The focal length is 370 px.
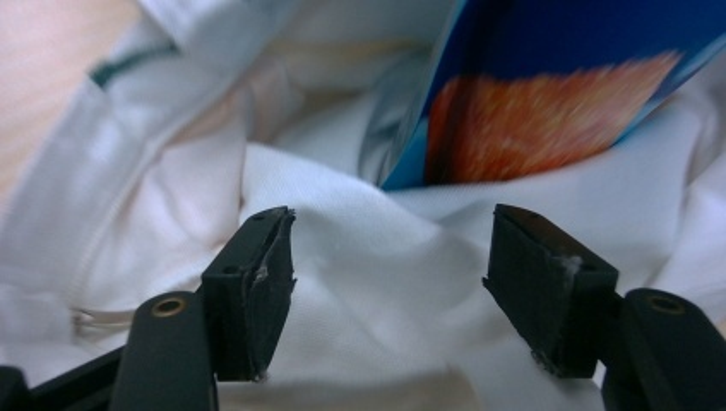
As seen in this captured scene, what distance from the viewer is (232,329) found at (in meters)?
0.070

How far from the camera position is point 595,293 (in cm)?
6.6

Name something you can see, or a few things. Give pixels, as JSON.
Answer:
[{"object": "pouch", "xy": [547, 110]}, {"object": "white cloth", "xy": [386, 274]}]
